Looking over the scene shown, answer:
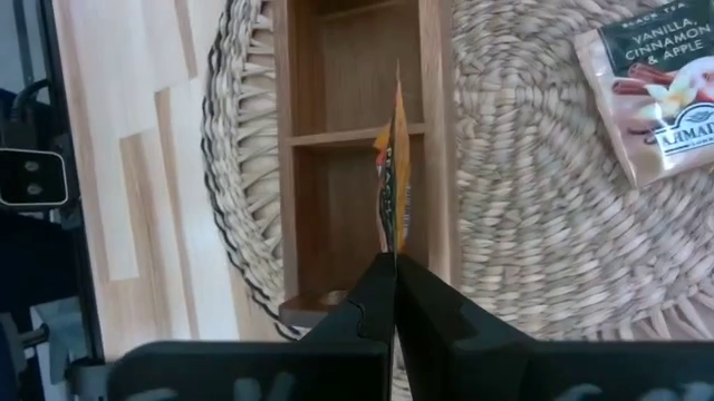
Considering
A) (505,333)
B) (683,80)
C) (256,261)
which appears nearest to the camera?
(505,333)

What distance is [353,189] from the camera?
0.202m

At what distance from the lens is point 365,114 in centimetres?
20.2

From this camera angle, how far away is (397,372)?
0.204 metres

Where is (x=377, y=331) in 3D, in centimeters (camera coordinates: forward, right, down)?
(6.2, 0.3, 2.2)

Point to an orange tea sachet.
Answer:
[393,167]

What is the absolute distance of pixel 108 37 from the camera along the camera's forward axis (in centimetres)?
28.9

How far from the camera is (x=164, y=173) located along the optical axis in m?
0.270

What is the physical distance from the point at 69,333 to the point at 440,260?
0.341 metres

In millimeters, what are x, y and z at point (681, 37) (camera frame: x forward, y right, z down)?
(156, 140, -72)

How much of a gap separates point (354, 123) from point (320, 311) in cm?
10.5

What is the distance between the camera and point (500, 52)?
0.607 ft

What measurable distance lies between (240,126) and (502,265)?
183 mm

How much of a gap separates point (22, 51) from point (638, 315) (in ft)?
1.643

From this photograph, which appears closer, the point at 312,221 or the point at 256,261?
the point at 312,221

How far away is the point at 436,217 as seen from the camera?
15.0 centimetres

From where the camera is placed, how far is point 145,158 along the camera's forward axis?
277mm

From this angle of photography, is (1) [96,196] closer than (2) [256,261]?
No
